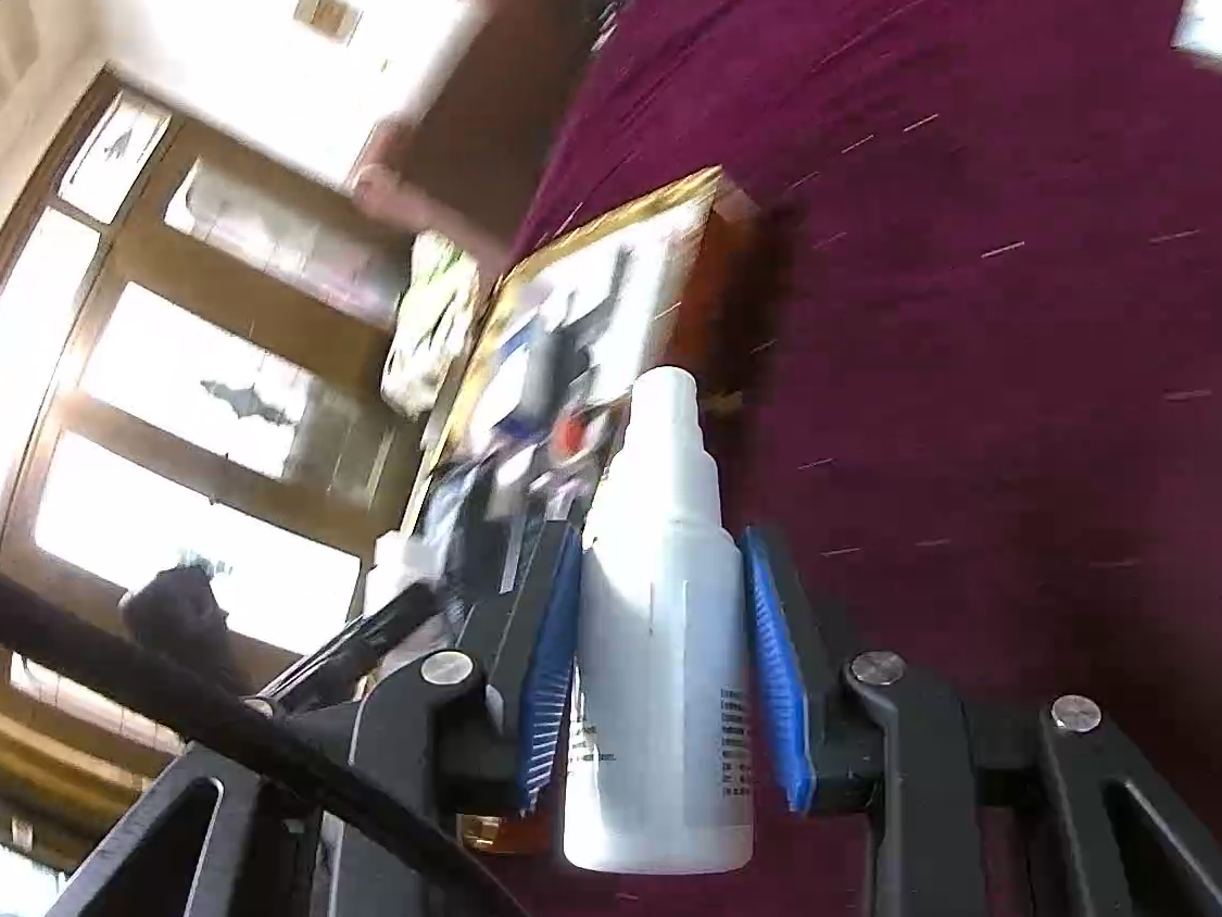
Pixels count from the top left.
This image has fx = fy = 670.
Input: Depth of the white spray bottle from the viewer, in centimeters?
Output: 9.6 cm
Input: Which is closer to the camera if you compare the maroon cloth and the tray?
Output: the maroon cloth
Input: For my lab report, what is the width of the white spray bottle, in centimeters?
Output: 2.7 cm
